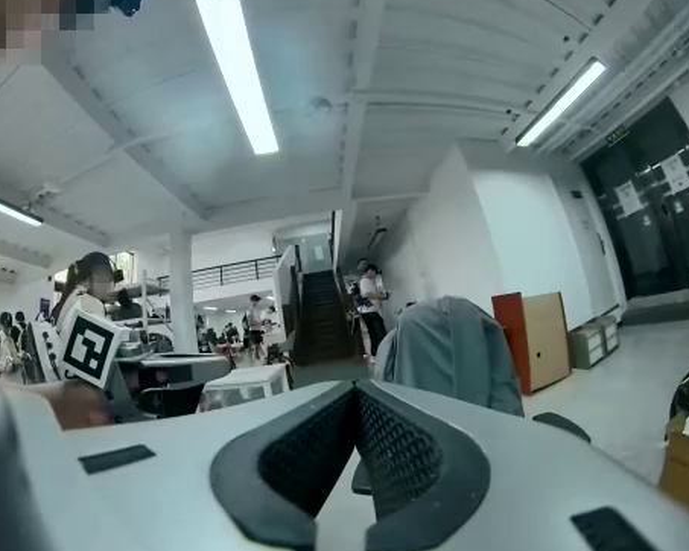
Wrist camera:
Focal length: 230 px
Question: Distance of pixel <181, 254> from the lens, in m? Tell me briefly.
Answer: Approximately 2.85 meters.

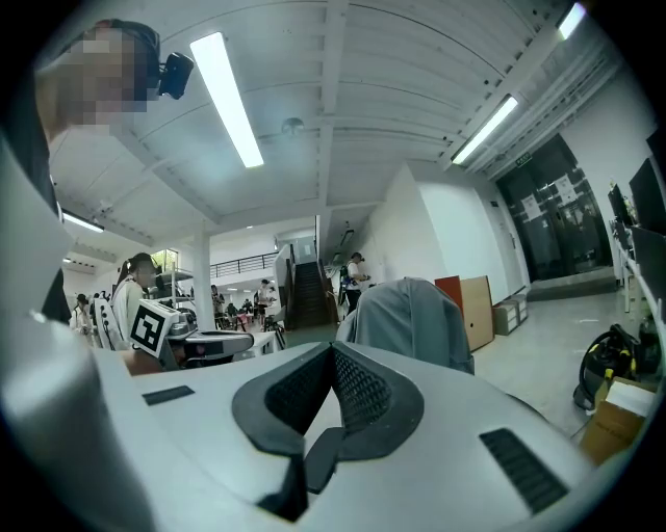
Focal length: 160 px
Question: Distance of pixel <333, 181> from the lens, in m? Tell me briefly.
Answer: Approximately 2.47 meters.

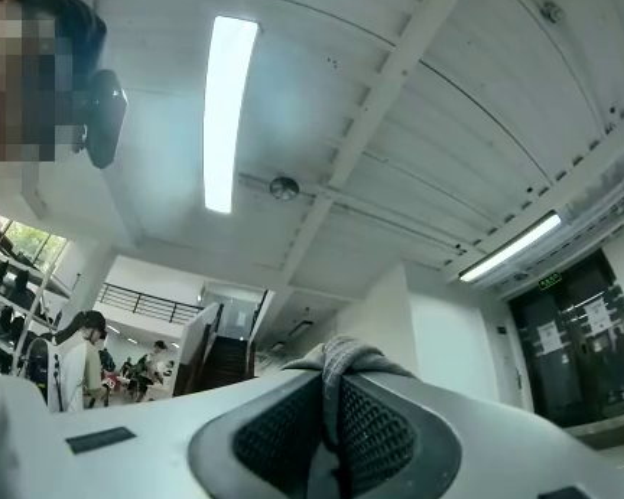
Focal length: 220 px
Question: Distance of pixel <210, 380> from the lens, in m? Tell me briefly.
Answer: Approximately 5.42 meters.

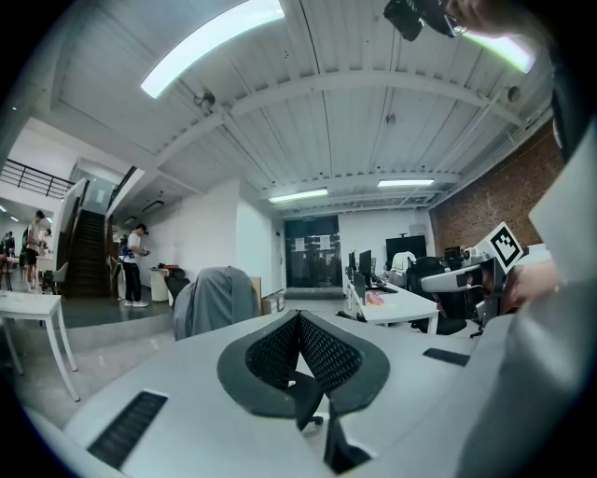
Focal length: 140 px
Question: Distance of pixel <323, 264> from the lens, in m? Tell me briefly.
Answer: Approximately 4.64 meters.

